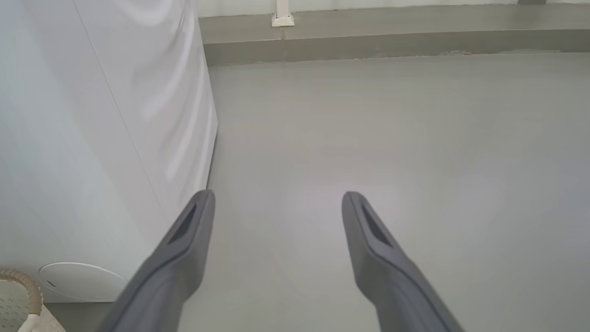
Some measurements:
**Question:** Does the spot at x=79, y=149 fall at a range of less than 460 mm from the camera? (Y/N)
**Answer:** Y

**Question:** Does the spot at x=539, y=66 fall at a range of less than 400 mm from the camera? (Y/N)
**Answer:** N

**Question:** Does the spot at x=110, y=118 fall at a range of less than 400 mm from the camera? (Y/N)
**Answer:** Y

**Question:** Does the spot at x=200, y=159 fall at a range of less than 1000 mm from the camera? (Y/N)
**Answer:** Y

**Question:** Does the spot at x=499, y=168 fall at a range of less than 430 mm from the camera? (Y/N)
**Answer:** N

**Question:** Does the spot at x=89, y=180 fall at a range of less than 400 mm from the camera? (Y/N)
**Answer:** Y

